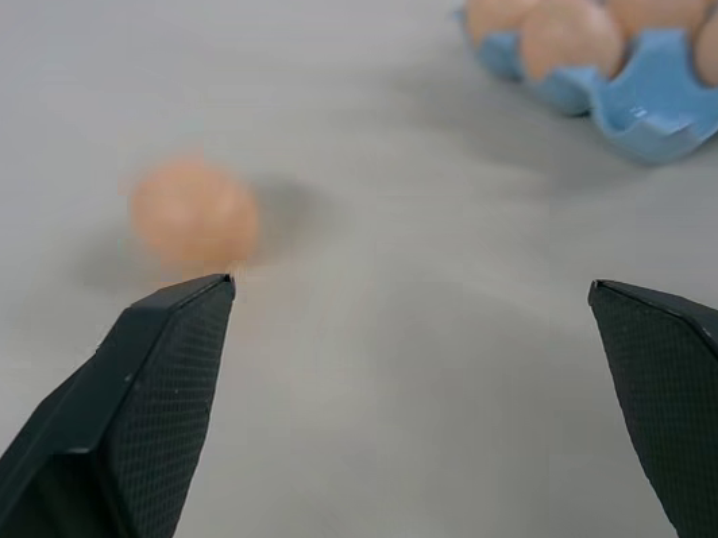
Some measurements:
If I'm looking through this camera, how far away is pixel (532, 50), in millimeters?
247
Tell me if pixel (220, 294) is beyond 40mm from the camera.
yes
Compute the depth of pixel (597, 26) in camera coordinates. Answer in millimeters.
236
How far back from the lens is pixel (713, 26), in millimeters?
215
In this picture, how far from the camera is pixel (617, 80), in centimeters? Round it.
22
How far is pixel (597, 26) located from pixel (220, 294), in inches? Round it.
9
